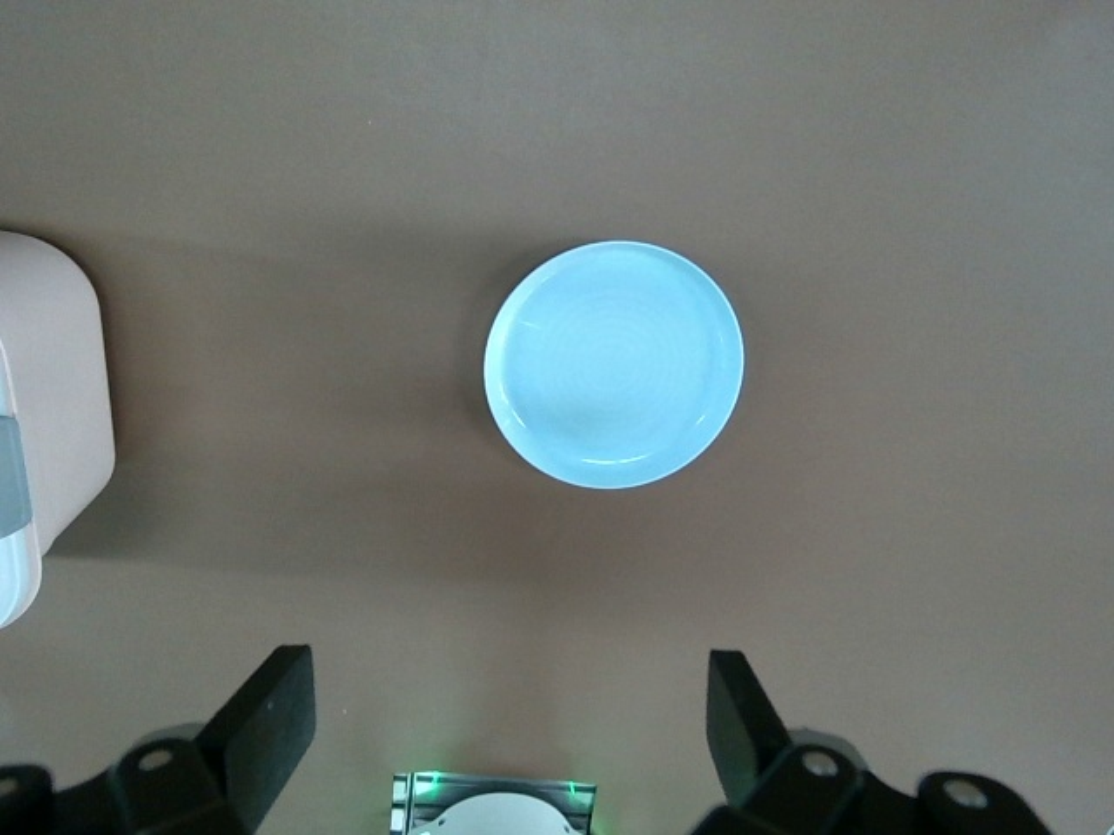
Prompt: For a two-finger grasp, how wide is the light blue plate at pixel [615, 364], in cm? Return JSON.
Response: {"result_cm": 18.5}

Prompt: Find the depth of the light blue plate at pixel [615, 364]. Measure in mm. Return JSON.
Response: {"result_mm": 491}

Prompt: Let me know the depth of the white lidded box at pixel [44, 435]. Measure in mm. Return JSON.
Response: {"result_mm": 387}

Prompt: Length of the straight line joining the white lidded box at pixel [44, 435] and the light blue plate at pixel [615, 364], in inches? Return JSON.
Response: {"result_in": 14.1}

